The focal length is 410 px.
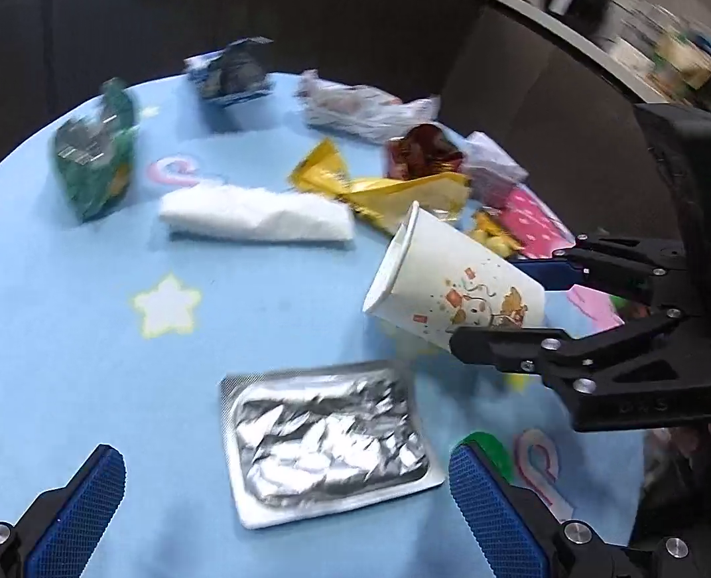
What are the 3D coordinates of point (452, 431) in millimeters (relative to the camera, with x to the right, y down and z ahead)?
(54, 74, 206)

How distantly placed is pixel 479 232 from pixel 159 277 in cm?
19.7

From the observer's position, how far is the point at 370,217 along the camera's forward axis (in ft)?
0.916

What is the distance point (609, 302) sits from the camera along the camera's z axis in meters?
0.358

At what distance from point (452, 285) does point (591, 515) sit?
0.183 meters

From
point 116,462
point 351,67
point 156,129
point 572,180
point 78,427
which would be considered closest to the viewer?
point 116,462

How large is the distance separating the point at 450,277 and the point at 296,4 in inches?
35.04

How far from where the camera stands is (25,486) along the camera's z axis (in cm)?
11.1

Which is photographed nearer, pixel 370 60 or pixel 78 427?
pixel 78 427

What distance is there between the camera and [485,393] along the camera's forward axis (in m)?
0.230

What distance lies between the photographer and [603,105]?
3.535ft

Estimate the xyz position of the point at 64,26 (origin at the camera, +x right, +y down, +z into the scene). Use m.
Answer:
(-0.449, -0.468, 0.445)

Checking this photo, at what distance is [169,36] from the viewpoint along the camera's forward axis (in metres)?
0.620

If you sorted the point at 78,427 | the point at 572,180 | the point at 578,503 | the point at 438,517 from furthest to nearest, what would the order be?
the point at 572,180 → the point at 578,503 → the point at 438,517 → the point at 78,427

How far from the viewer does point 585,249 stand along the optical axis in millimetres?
208

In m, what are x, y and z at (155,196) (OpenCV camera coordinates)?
(-0.128, -0.064, 0.240)

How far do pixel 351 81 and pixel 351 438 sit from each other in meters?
1.157

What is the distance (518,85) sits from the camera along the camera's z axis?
4.149 feet

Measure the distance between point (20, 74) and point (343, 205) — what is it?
646 millimetres

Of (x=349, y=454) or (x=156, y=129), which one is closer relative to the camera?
(x=349, y=454)

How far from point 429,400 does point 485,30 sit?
1.520 metres

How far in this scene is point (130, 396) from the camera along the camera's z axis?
0.157m

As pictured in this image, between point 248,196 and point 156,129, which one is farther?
point 156,129
